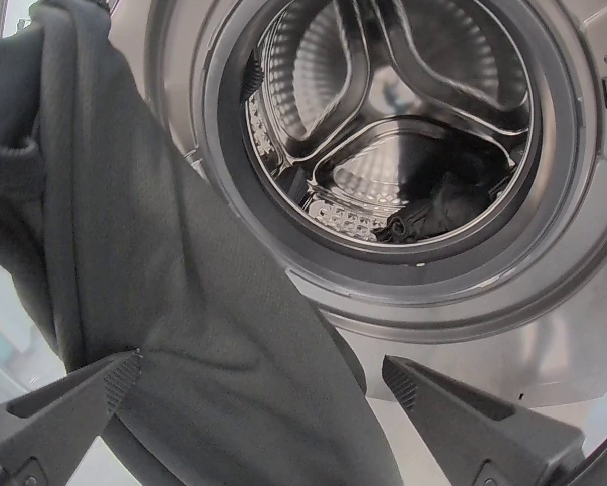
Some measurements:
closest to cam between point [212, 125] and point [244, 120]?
point [212, 125]

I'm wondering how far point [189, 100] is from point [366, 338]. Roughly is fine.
The distance is about 0.36 meters.

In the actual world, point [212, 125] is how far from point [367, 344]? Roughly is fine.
roughly 0.34 meters

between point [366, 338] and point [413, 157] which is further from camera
Point [413, 157] is further away.

